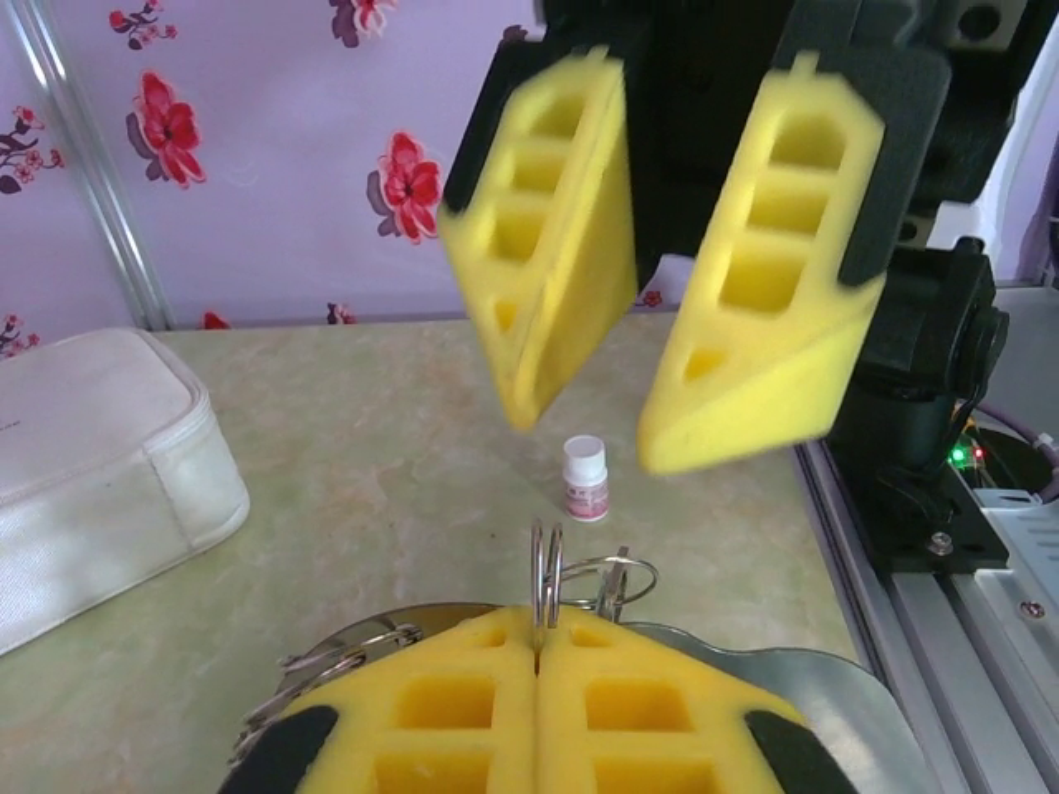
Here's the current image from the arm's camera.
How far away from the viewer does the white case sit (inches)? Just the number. 15
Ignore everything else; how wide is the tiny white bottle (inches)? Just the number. 1
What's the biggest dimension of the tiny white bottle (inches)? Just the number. 2
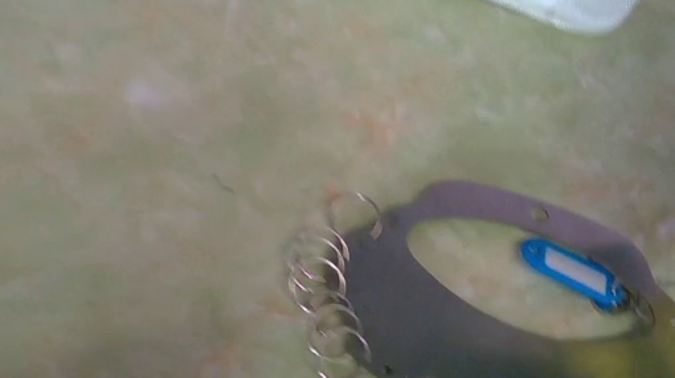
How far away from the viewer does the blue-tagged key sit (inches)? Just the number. 9
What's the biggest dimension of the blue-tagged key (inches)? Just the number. 2
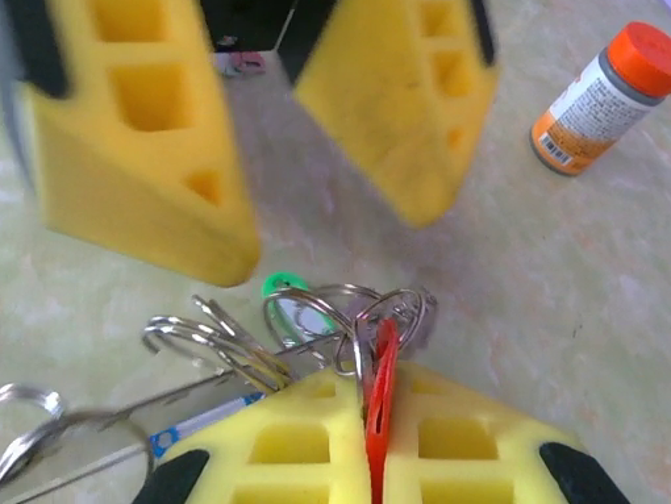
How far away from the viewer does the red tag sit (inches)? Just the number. 3
